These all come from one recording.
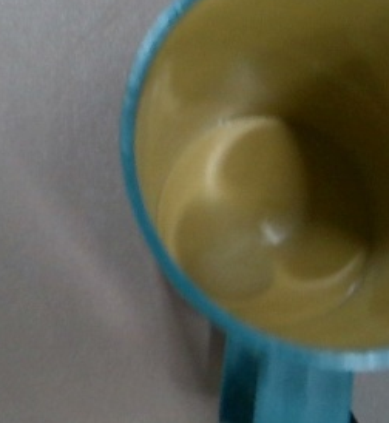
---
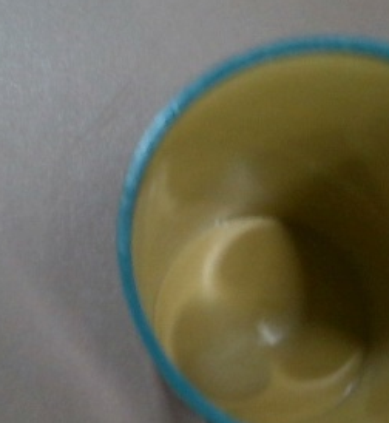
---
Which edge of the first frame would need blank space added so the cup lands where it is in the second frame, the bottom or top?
top

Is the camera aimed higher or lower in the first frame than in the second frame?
lower

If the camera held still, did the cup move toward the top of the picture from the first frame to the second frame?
no

